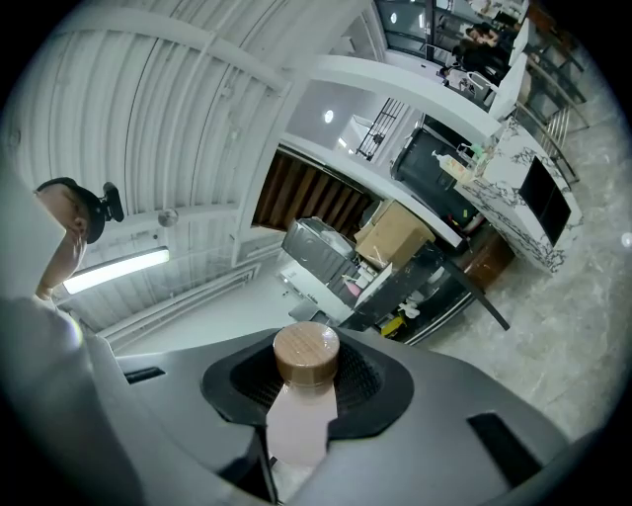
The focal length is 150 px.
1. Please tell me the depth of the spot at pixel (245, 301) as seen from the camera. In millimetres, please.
2755 mm
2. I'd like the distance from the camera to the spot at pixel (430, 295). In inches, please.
42.4 in
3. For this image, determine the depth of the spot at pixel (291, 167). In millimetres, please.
2129 mm
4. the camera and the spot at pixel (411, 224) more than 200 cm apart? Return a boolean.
false
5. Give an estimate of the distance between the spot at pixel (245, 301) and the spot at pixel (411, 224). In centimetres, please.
297.5 cm
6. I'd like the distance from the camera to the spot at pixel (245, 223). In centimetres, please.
213.9 cm
